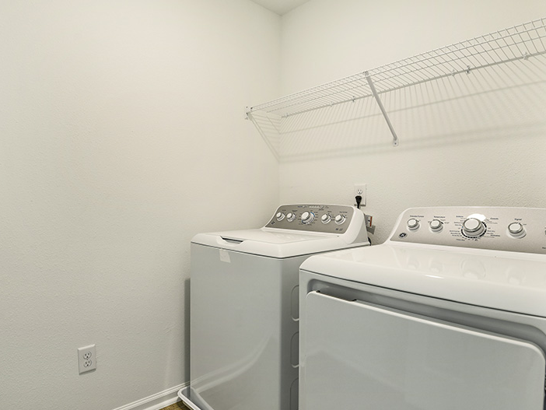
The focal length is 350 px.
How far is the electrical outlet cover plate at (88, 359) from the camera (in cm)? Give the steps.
Opposite edges: (87, 345), (87, 372)
True span ≈ 11.4 cm
Span in the image = 372 - 345 = 27 px
Depth = focal length · true span / span in the image = 350 · 11.4 / 27 = 147.8 cm
